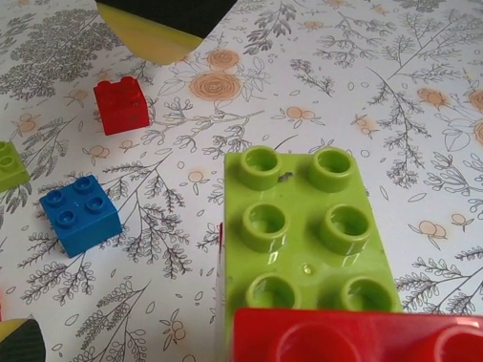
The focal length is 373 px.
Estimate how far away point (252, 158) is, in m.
0.086
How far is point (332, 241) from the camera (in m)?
0.071
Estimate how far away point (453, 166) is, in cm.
23.0
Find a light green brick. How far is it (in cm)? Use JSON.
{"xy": [307, 228], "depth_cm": 7.5}
